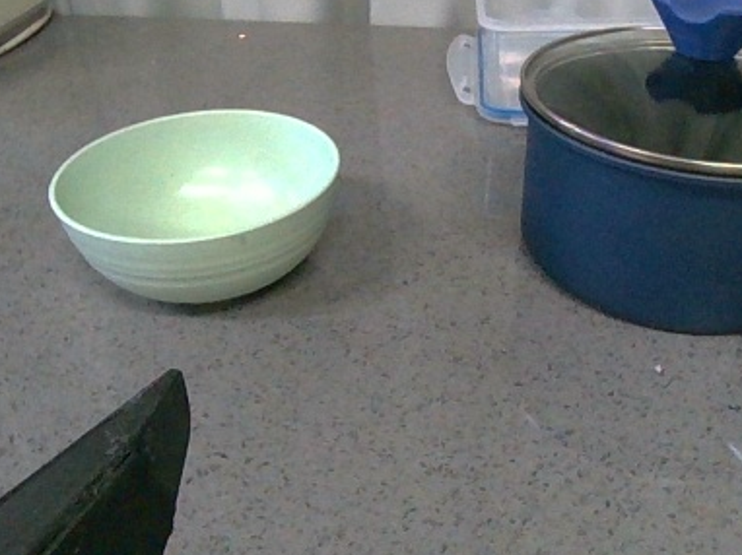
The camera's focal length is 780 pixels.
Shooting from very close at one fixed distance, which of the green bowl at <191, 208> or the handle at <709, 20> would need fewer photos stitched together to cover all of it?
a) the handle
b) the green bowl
a
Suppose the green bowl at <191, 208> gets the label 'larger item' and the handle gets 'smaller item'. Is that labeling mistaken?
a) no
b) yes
a
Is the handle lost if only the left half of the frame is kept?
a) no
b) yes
b
